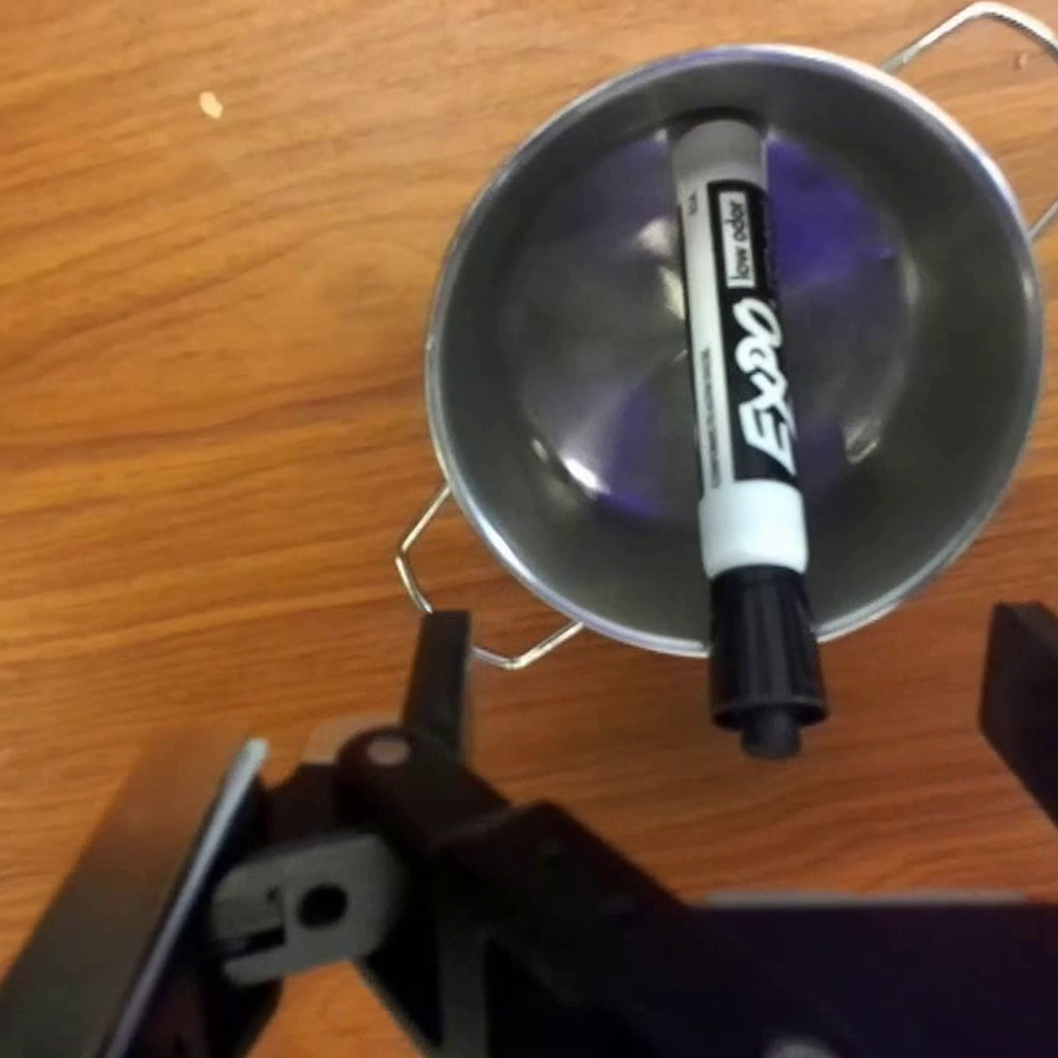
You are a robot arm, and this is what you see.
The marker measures 1.5 centimeters across.
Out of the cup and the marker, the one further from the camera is the cup.
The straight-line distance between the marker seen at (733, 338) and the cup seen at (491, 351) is 6.3 centimeters.
